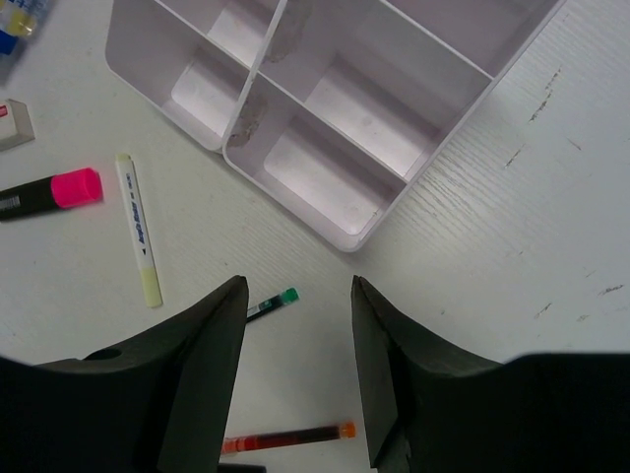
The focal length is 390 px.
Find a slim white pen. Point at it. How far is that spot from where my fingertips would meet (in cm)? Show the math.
Where the fingertips would meet: at (299, 285), depth ≈ 14.9 cm
Slim white pen: at (134, 211), depth ≈ 30.1 cm
Forward = object depth − fingertip depth = 30.1 − 14.9 = 15.2 cm
Right of the fingertips ≈ -13.6 cm
Down from the fingertips ≈ -4.1 cm
Total distance = √(forward² + right² + down²) = √(15.2² + (-13.6)² + (-4.1)²) = 20.8 cm
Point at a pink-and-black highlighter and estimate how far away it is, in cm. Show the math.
Pixel: (77, 187)
Edge pixels: (45, 178), (52, 210)
Span in the image = √((52 − 45)² + (210 − 178)²) = 33 px
True span ≈ 2.6 cm
Distance from the camera = focal length × true span ÷ span in the image = 390 × 2.6 ÷ 33 = 30.7 cm
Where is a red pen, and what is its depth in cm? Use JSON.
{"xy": [346, 431], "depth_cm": 28.4}
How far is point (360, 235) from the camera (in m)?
0.27
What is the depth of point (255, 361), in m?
0.30
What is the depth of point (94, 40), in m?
0.30
